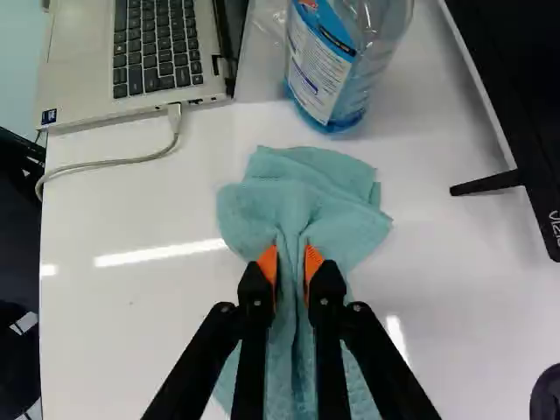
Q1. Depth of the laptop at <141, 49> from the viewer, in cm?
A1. That's 24.5 cm.

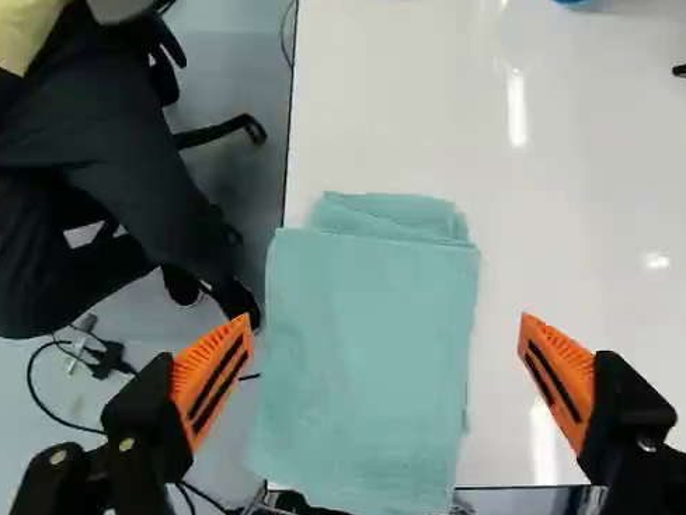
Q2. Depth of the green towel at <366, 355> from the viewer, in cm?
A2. That's 29.8 cm.

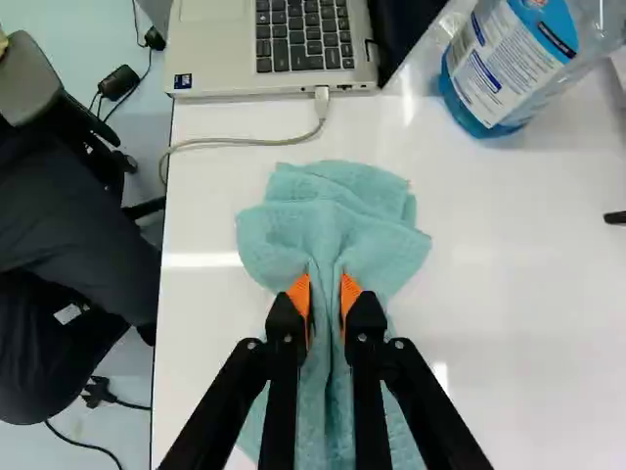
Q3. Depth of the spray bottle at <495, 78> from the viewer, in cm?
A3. That's 19.2 cm.

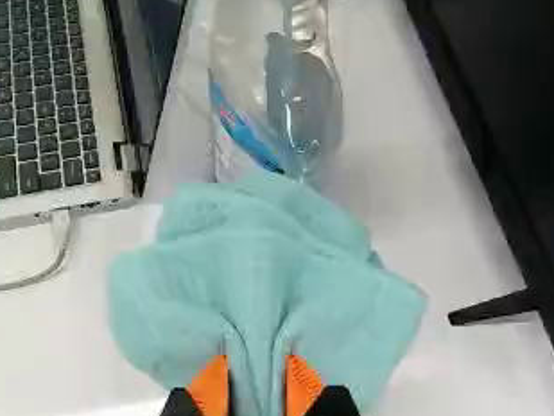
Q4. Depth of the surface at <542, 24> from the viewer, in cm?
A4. That's 30.0 cm.

